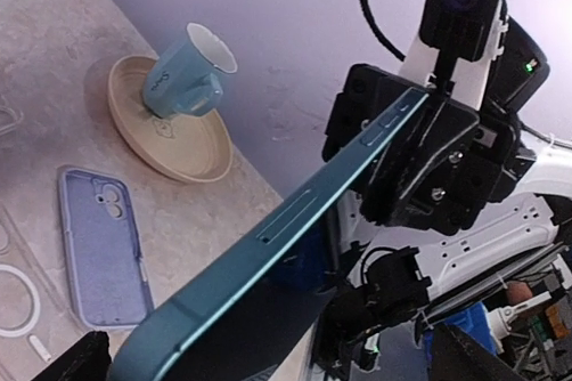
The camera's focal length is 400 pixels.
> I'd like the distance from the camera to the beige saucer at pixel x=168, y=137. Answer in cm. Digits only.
50.0
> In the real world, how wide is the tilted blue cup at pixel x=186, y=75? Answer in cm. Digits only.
12.9
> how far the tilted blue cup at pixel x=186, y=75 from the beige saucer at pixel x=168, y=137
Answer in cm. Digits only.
8.8
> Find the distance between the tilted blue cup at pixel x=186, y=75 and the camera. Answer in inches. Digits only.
17.9
